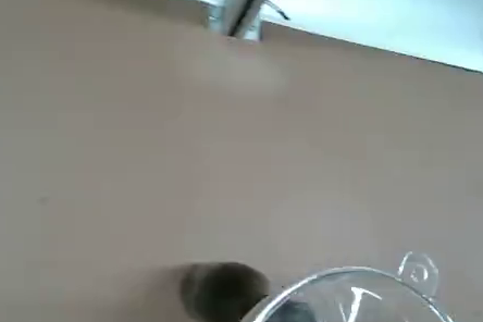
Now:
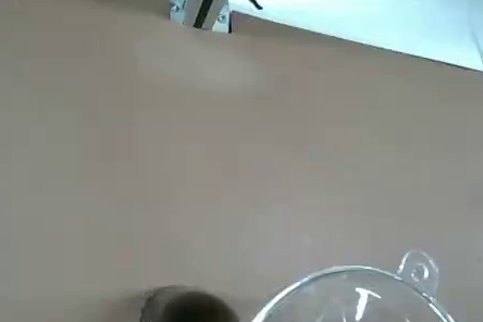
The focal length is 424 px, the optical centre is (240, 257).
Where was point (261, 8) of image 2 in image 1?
[288, 18]
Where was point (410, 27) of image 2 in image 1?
[423, 34]
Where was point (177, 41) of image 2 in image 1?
[214, 49]
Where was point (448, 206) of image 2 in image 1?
[454, 198]
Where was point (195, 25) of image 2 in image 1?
[230, 34]
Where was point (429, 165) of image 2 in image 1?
[437, 161]
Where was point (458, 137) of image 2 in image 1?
[465, 135]
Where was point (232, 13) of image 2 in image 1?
[262, 23]
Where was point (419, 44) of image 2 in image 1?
[431, 49]
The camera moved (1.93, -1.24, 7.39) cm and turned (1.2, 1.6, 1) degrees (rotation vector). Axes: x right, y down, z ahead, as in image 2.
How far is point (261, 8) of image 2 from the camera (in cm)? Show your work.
Match in image 1: (288, 18)
Lens distortion: small
With the camera's turn undone = (288, 18) rotated by (-1.2, -1.6, -1) degrees = (272, 29)
Parallax in y = 29 - 8 = 21 px
Pixels from centre = 29 - 257 = -228 px
Depth = (focal length * move down - pixels from centre * move ahead) / parallax = (424 * (-1.24) - (-228) * 7.39) / 21 = (-525.76 - (-1684.92)) / 21 = 1159.16 / 21 = 55.2 cm
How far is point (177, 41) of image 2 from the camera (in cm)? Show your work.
Match in image 1: (214, 49)
Lens distortion: small
With the camera's turn undone = (214, 49) rotated by (-1.2, -1.6, -1) degrees = (199, 60)
Parallax in x = 199 - 177 = 22 px
Pixels from centre = 199 - 240 = -41 px
Depth = (focal length * move right - pixels from centre * move ahead) / parallax = (424 * 1.93 - (-41) * 7.39) / 22 = (818.32 - (-302.99)) / 22 = 1121.31 / 22 = 51.0 cm
